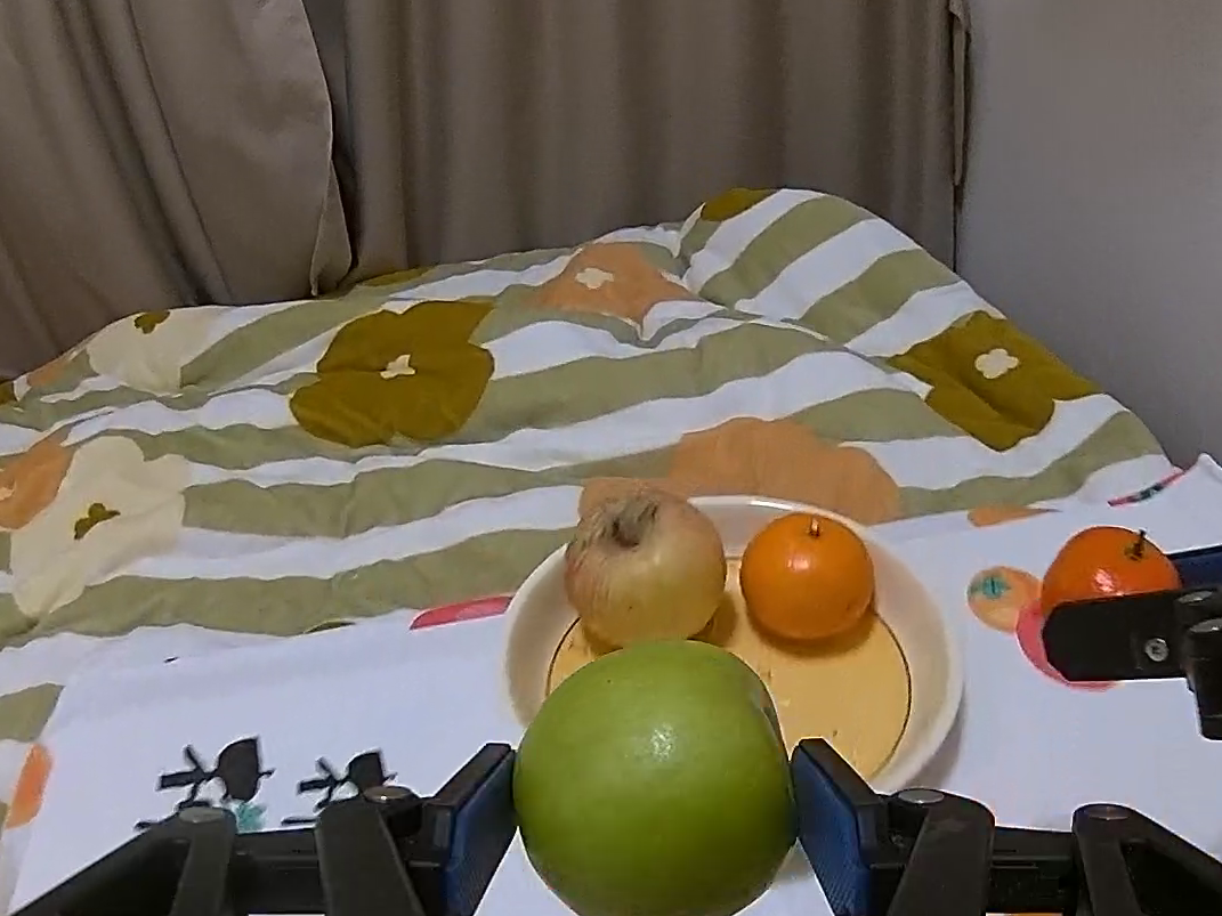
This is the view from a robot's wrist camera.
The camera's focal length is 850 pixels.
How wide does the hand have to open to take the orange @ <804, 572>? Answer in a sentence.
Answer: In reality, the orange @ <804, 572> is 6.1 centimeters wide.
Please estimate how far the cream plate @ <881, 695> lies from the green apple @ <653, 767>. Answer in a sentence.
Answer: The real-world distance between the cream plate @ <881, 695> and the green apple @ <653, 767> is approximately 26.0 centimeters.
